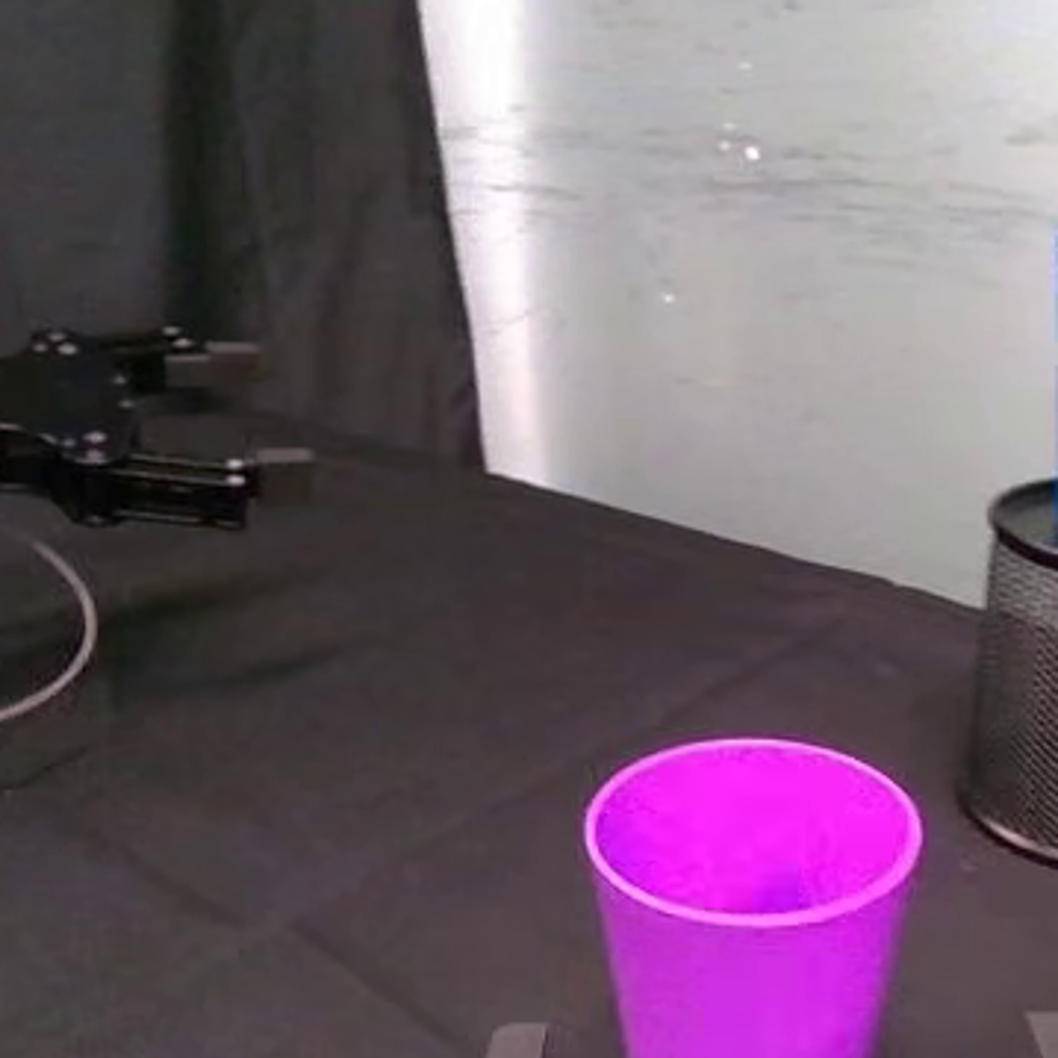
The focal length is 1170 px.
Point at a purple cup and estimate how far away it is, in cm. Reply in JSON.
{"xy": [752, 862], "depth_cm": 25.4}
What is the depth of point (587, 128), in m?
0.955
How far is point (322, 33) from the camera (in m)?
0.881
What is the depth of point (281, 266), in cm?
92.4
